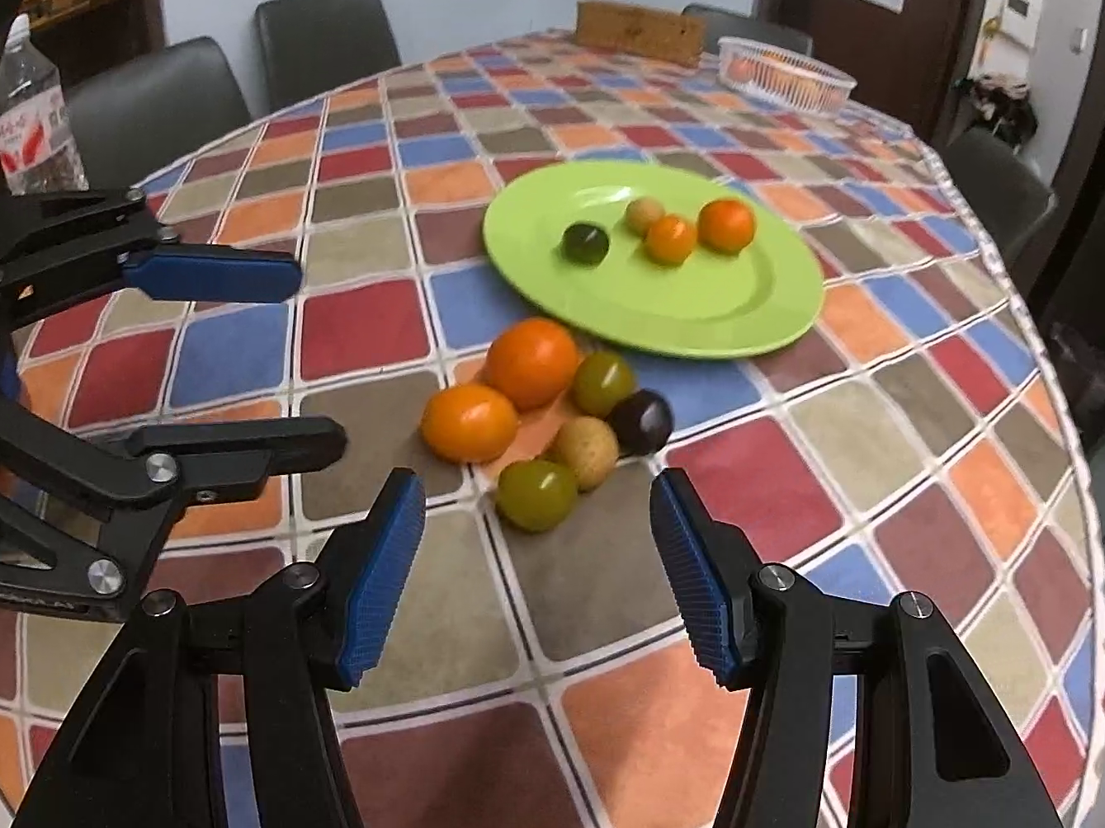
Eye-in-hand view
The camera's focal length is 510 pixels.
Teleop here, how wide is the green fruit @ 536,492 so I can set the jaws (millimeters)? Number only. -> 28
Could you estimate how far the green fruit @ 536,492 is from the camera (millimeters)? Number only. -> 170
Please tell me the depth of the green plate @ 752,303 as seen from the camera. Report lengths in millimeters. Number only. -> 282
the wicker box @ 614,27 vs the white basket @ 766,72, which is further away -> wicker box
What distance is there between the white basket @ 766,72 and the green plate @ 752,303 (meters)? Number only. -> 0.642
